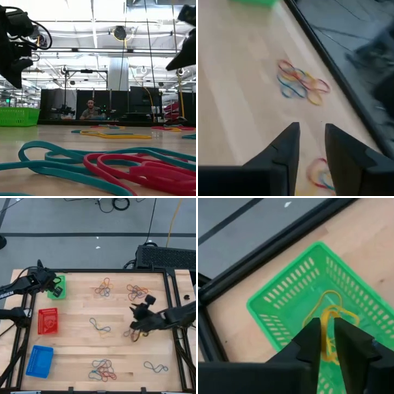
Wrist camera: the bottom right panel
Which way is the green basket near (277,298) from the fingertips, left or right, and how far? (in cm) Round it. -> Left: 5 cm.
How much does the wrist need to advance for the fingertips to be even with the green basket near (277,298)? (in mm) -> 111 mm.
